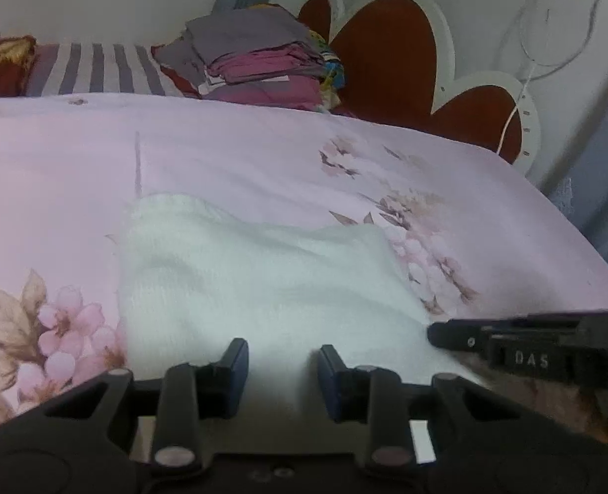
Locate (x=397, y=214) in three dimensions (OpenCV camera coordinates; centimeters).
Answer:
(9.7, -3.4, 37.5)

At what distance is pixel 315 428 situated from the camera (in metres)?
0.15

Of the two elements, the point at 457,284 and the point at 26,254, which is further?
the point at 457,284

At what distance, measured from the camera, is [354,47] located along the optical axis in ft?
4.40

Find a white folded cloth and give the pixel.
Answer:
(258,275)

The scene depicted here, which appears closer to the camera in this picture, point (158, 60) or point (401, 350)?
point (401, 350)

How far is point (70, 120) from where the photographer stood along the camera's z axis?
283mm

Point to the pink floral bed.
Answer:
(21,166)

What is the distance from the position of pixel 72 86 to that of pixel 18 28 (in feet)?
2.25

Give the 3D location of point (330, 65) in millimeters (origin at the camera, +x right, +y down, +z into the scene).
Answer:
(106, -679, 1259)

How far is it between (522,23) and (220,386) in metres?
1.28

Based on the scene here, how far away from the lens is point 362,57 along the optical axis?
1.32 m

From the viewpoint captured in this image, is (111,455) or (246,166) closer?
(111,455)

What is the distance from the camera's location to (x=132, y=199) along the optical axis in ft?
0.79

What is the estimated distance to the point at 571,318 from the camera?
19.8 centimetres

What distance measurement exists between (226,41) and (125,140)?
1124 millimetres

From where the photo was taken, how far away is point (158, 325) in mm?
156

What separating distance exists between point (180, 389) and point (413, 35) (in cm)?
137.4

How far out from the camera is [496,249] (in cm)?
42.2
